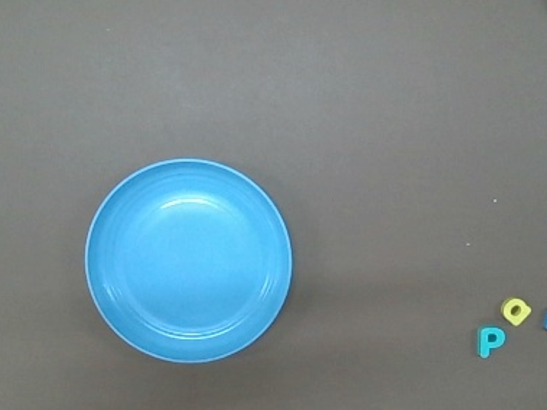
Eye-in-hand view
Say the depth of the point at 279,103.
21.7 inches
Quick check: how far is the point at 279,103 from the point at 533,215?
11.0 inches
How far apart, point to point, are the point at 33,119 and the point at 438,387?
19.3 inches
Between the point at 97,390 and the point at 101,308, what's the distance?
3.9 inches
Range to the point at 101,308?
20.7 inches
